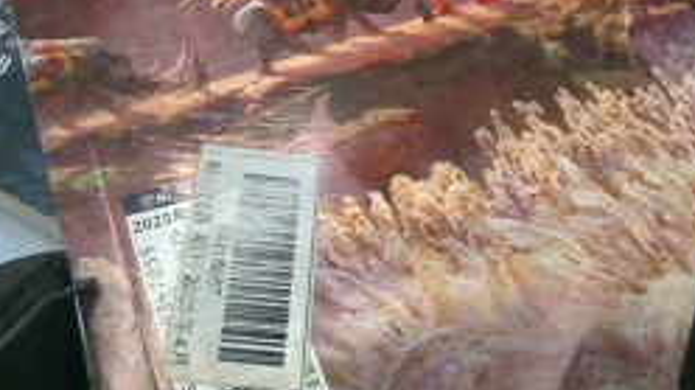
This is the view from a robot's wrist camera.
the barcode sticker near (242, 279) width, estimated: 1.7 centimetres
